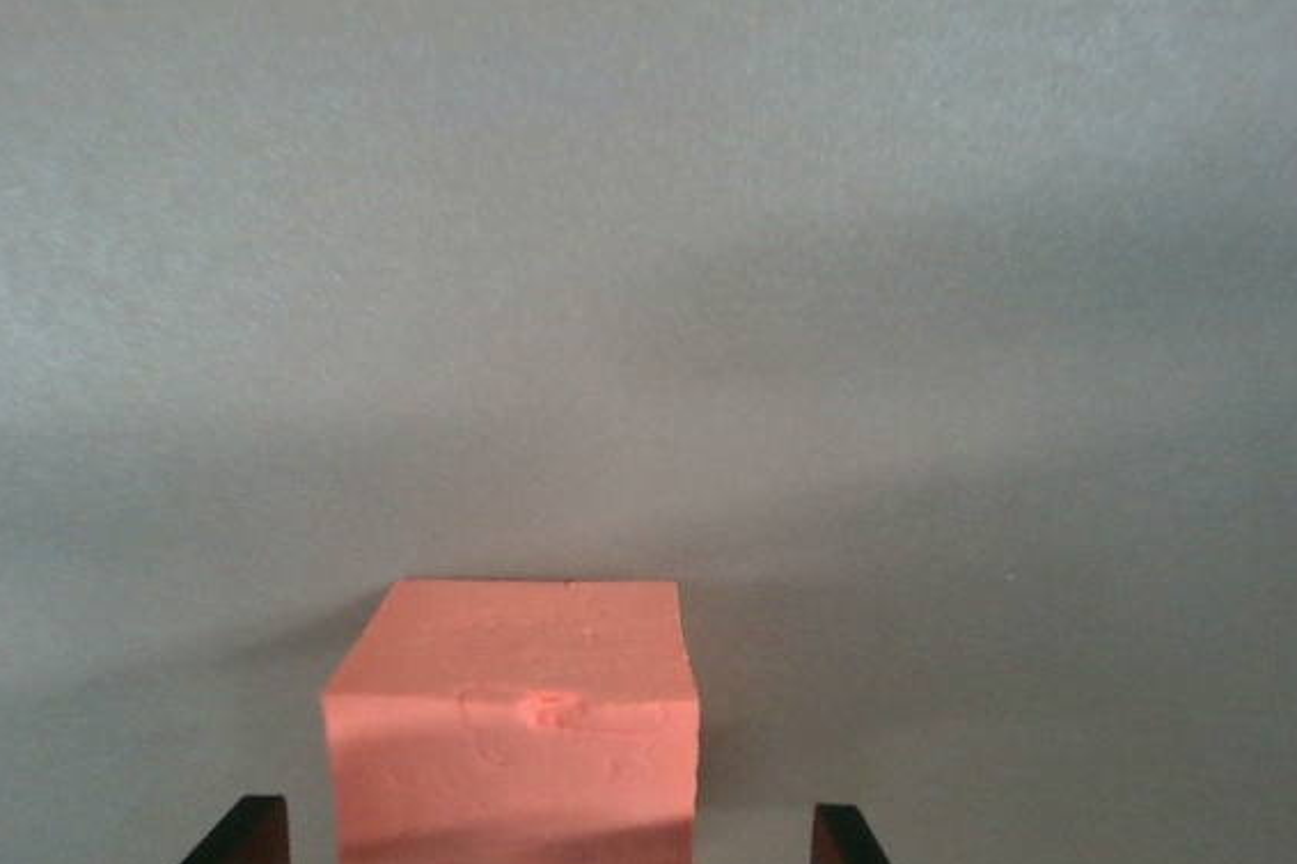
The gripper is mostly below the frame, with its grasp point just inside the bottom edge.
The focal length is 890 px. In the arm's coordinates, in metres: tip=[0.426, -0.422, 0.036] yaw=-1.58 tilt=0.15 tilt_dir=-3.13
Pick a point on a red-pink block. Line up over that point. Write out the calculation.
Red-pink block: pixel (512, 720)
Spot straight below the gripper: (551, 854)
Gap right in the picture ≈ -0.004 m
Gap up in the picture ≈ 0.035 m
Picture right, in the arm's axes = (cos(yaw), sin(yaw)) = (cos(-1.58), sin(-1.58)) = (-0.009, -1.000)
Picture up, in the arm's axes = (-sin(yaw), cos(yaw)) = (1.000, -0.009)
Move = gap right × picture right + gap up × picture up = -0.004 × (-0.009, -1.000) + 0.035 × (1.000, -0.009) = (0.035, 0.004) m
Target = tip + move = (0.426, -0.422) + (0.035, 0.004) = (0.461, -0.418) m
Length of the move = √(0.035² + 0.004²) = 0.035 m
Lined up before the move (within 0.02 m)? 0.035 ≥ 0.02, so no
